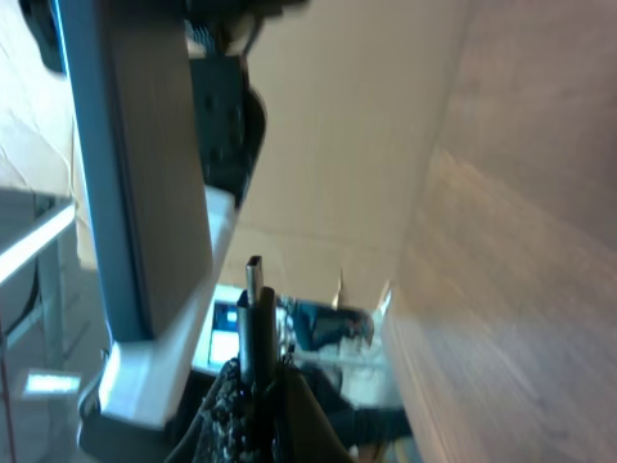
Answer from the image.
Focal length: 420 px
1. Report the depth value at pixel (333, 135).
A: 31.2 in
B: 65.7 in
A
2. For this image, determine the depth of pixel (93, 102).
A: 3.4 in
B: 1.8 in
A
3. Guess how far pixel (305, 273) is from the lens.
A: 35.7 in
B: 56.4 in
A
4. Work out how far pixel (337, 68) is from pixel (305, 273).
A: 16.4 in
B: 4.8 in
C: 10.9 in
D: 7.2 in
A
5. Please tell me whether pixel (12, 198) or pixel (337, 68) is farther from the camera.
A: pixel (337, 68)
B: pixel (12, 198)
B
